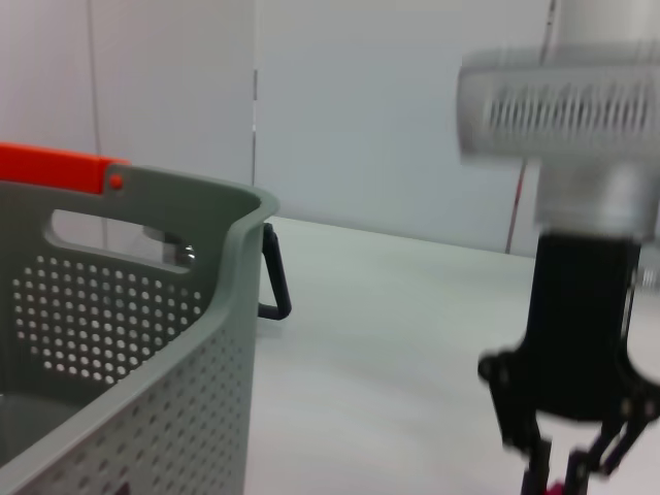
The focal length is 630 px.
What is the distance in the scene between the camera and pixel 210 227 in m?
0.375

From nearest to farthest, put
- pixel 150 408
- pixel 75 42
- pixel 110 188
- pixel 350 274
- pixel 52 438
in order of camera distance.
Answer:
pixel 52 438 → pixel 150 408 → pixel 110 188 → pixel 75 42 → pixel 350 274

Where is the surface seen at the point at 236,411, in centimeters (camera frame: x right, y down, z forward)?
(-4.6, 8.7, 33.9)

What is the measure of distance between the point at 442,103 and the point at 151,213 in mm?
548

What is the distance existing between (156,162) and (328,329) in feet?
0.852

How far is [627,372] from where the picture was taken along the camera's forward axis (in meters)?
0.307

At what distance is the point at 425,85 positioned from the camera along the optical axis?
0.838 m

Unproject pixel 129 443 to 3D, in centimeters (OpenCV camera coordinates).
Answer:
(-7.2, 7.2, 23.7)

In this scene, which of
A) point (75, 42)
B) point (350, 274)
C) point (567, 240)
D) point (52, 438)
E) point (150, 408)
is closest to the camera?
point (52, 438)

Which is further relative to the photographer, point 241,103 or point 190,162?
point 241,103

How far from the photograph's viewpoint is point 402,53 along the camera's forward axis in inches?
32.82

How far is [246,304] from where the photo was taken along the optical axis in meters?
0.327

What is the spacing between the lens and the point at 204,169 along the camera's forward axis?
79.1 centimetres

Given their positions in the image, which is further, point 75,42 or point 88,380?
point 75,42

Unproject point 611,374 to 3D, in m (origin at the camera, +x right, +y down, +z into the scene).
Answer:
(0.138, 0.059, 0.305)

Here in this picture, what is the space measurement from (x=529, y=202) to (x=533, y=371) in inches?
22.04

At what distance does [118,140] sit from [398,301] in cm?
33.2

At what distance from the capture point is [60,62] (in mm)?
517

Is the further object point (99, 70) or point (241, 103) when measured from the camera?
point (241, 103)

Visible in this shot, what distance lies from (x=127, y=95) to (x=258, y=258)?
0.354m

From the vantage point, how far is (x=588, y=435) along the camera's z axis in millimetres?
480

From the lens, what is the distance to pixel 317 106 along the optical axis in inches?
35.14

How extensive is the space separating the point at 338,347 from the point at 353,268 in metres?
0.200
